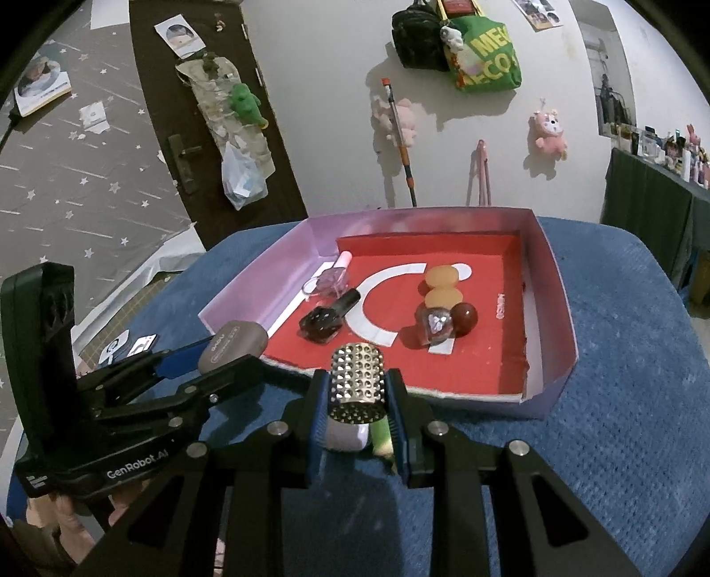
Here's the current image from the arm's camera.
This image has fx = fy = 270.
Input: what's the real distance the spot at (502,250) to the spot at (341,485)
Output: About 11.8 inches
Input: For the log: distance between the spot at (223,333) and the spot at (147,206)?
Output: About 32.1 inches
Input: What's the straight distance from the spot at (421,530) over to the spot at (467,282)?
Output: About 9.7 inches
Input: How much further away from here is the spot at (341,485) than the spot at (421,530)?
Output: About 1.5 inches
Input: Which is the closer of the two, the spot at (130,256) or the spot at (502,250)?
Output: The spot at (502,250)
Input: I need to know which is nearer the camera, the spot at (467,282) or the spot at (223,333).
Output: The spot at (223,333)
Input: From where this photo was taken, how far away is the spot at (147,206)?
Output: About 25.2 inches
